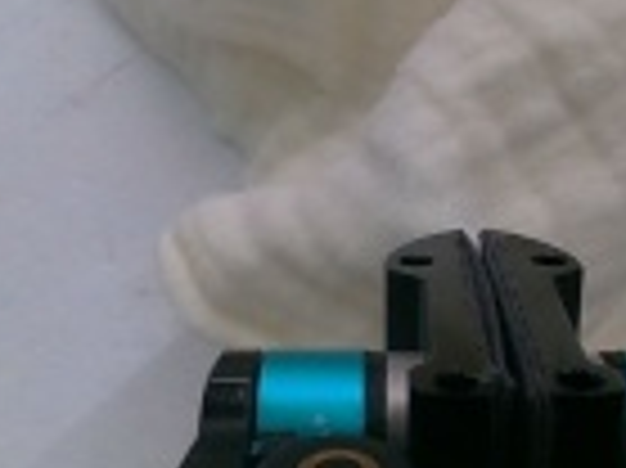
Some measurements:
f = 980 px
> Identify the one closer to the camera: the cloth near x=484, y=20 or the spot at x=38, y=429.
The cloth near x=484, y=20
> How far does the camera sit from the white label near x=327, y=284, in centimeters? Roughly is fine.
Not in view
